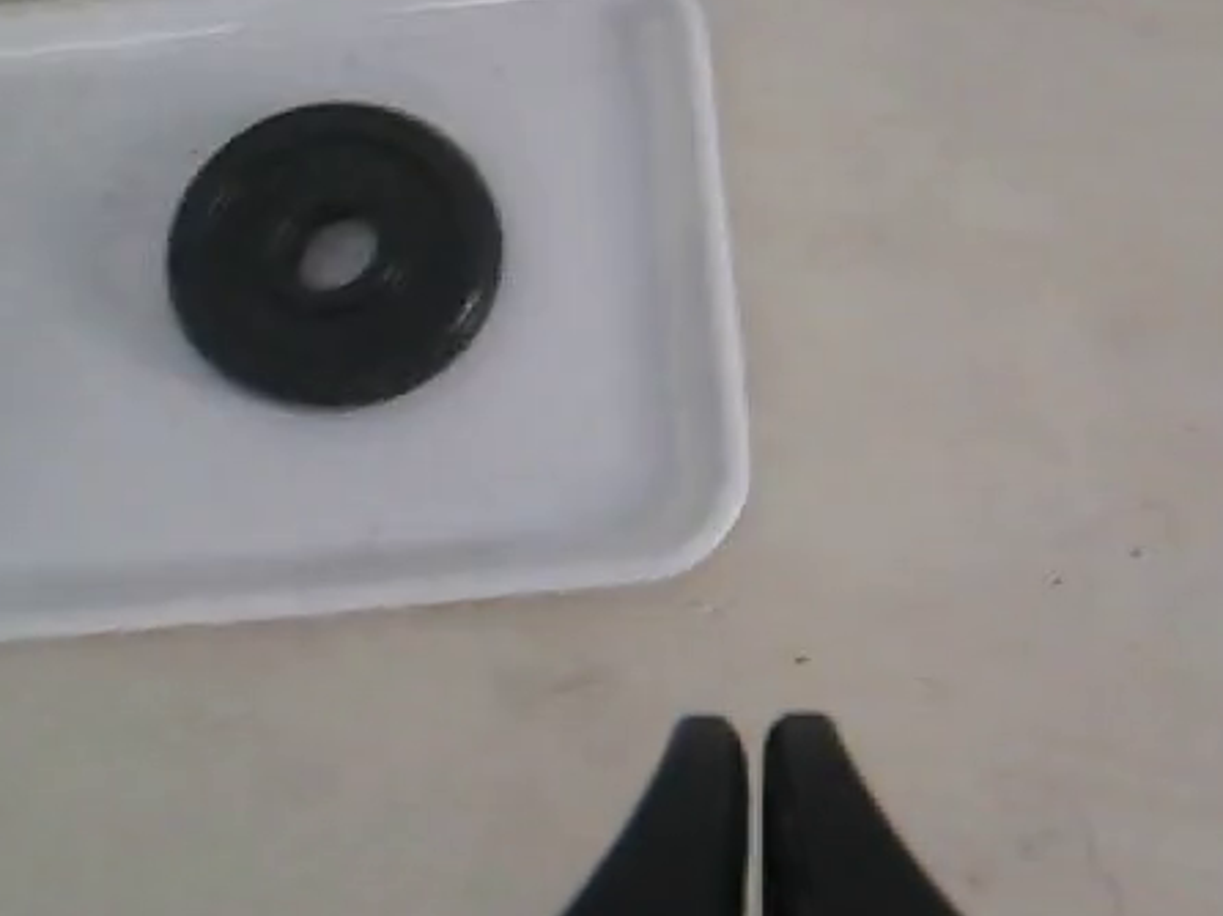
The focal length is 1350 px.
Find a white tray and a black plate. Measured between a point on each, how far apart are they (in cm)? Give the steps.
White tray: at (673, 478), depth ≈ 36.1 cm
Black plate: at (335, 256), depth ≈ 38.4 cm
Difference in the image plane ≈ 11.5 cm
Depth difference = 38.4 − 36.1 = 2.3 cm
Total distance = √(difference in the image plane² + depth difference²) = √(11.5² + 2.3²) = 11.7 cm
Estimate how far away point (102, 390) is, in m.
0.38
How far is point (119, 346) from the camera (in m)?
0.38
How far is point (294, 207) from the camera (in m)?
0.38
